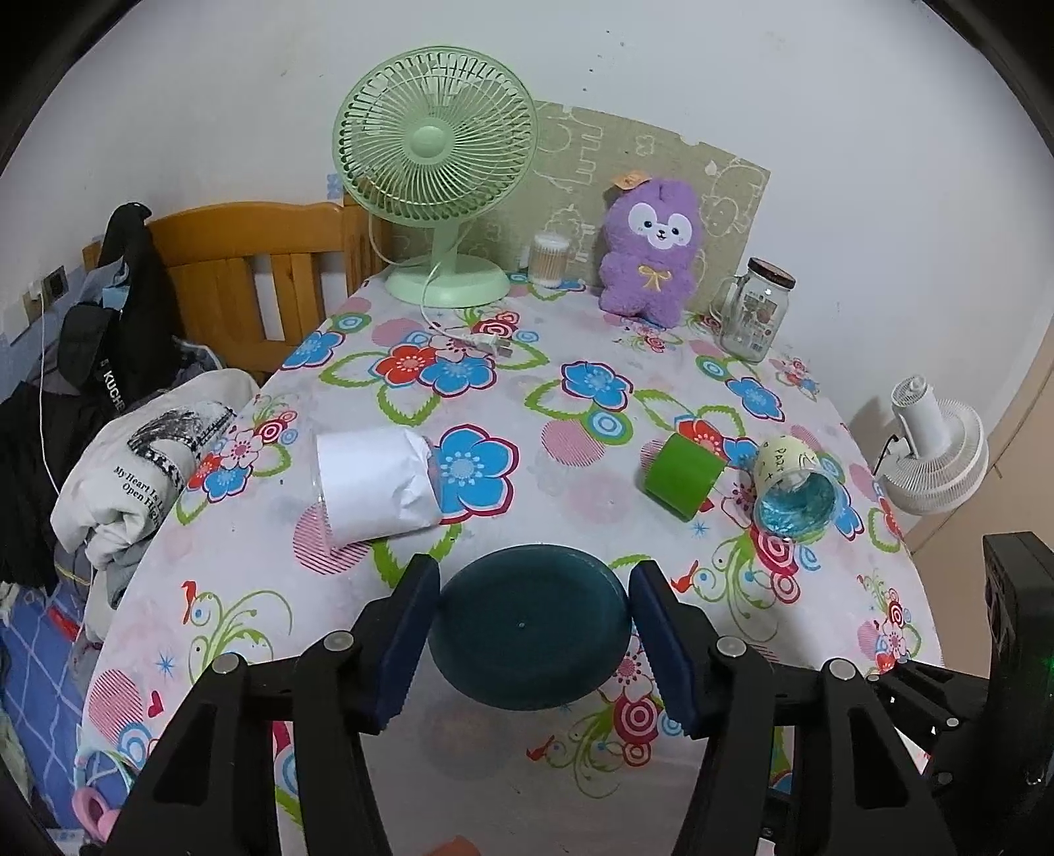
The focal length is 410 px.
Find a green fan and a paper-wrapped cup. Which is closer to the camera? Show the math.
Green fan: at (434, 172), depth ≈ 32.8 cm
Paper-wrapped cup: at (375, 484), depth ≈ 20.8 cm
Comparison: 20.8 < 32.8
Closer to the camera: paper-wrapped cup
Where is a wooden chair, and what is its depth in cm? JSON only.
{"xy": [242, 233], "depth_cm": 50.6}
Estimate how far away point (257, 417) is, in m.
0.30
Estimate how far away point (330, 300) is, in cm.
65.1
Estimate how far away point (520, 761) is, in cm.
16.7
